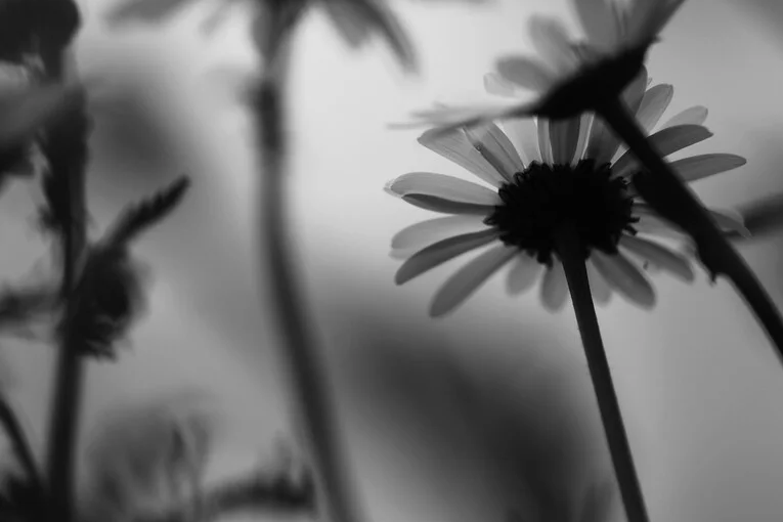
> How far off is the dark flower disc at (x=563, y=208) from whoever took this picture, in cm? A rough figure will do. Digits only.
16
